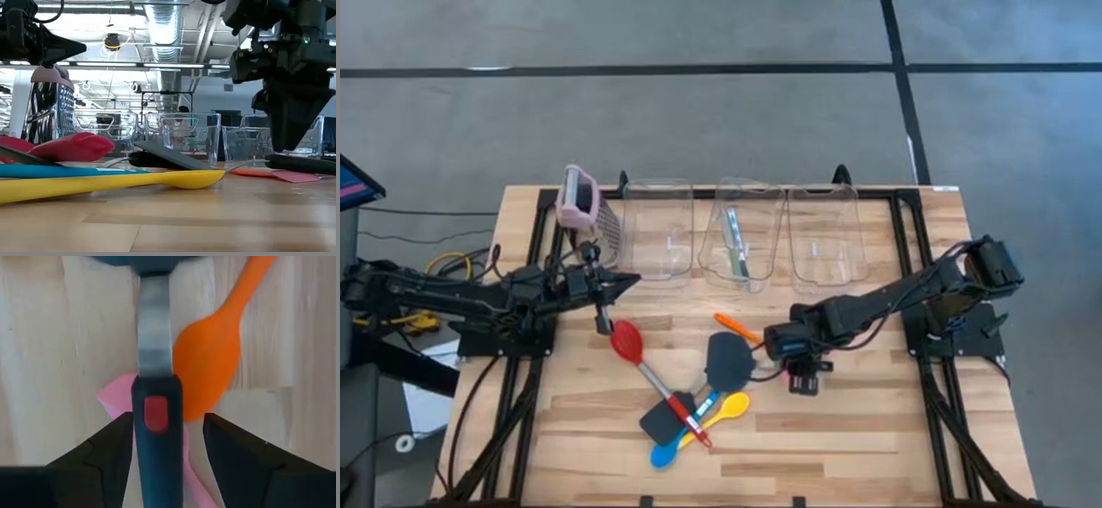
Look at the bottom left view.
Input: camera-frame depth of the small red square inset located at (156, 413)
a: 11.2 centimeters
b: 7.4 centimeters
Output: a: 11.2 centimeters
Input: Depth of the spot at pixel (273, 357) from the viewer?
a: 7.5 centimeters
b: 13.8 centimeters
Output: b: 13.8 centimeters
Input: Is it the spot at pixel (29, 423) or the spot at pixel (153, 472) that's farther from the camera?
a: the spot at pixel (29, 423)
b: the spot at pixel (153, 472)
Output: a: the spot at pixel (29, 423)
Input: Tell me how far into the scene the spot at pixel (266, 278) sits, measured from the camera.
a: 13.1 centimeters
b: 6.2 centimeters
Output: a: 13.1 centimeters
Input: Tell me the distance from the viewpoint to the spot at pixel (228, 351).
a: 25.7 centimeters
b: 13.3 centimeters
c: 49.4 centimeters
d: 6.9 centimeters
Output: b: 13.3 centimeters
